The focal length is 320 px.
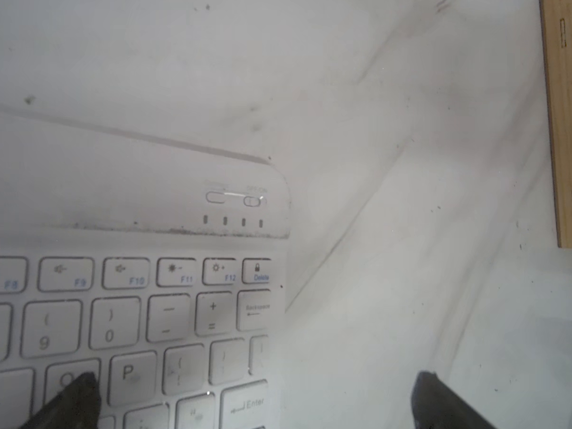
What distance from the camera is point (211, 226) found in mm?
121

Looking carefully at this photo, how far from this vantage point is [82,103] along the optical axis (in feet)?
0.314

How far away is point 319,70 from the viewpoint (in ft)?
0.518

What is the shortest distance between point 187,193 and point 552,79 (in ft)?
1.296

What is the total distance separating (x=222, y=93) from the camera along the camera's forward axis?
126 millimetres

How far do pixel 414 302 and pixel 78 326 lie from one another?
6.98 inches

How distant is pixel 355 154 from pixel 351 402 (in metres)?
0.118

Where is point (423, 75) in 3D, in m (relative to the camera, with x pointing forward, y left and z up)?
(0.213, -0.087, 0.084)

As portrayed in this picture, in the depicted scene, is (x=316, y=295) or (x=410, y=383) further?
(x=410, y=383)

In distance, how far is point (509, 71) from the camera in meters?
0.294

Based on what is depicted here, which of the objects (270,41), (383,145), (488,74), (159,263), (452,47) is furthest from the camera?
(488,74)

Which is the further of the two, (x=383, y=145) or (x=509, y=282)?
(x=509, y=282)

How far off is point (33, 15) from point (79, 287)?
0.078 meters

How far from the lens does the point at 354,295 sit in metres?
0.169

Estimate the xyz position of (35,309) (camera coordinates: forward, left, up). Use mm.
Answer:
(87, 73, -26)

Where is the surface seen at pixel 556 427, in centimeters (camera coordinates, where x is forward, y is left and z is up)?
(33.5, -26.0, -19.3)

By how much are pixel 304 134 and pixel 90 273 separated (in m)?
0.103

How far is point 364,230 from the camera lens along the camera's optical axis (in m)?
0.174

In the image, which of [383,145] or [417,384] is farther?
[383,145]

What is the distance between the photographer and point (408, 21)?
20.5cm

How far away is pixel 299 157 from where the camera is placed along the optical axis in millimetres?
149

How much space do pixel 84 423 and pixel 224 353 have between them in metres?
0.051

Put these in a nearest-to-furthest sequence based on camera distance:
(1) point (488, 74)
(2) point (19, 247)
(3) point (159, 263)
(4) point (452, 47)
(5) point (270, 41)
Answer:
(2) point (19, 247)
(3) point (159, 263)
(5) point (270, 41)
(4) point (452, 47)
(1) point (488, 74)
